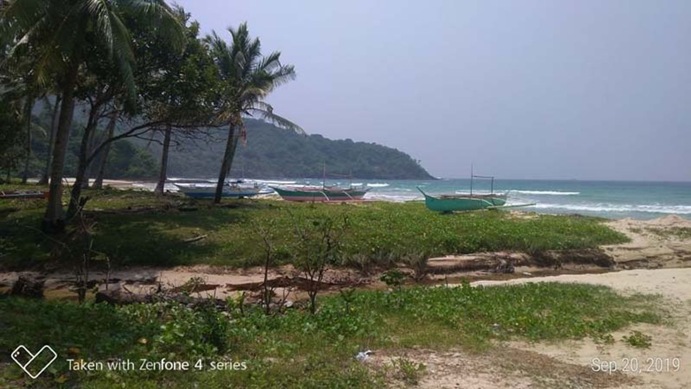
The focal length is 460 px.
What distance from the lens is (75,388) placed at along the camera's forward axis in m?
3.95

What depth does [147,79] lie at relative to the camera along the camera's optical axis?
47.3 ft

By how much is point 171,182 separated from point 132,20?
22.5 m

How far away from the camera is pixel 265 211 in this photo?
18.4 m

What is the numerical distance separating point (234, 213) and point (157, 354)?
1268cm

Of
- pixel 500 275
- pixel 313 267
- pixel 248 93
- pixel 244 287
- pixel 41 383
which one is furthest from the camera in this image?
pixel 248 93

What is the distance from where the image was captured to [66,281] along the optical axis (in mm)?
10023

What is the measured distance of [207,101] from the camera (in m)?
14.8

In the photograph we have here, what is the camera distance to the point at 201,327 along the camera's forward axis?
5.31 m

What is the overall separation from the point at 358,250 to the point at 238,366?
763 cm

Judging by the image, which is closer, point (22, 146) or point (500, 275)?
point (500, 275)

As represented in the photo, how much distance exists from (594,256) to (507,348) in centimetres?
1050

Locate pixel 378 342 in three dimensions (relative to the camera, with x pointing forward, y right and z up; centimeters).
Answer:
(573, 41, -185)

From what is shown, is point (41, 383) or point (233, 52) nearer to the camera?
point (41, 383)

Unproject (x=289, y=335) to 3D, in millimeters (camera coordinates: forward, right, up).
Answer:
(5832, -714, -1803)

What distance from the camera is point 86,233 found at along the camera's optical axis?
10.4 metres

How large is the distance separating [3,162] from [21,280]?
13.3 m

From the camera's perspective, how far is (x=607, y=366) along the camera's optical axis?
5.14 meters

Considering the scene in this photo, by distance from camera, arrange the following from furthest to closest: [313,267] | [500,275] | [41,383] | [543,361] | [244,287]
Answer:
[500,275] → [244,287] → [313,267] → [543,361] → [41,383]

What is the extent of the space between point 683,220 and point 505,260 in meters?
14.0

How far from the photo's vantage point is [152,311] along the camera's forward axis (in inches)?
262

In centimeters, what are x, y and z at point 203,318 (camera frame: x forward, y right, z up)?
(564, -176, -152)

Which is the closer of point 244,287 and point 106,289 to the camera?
point 106,289
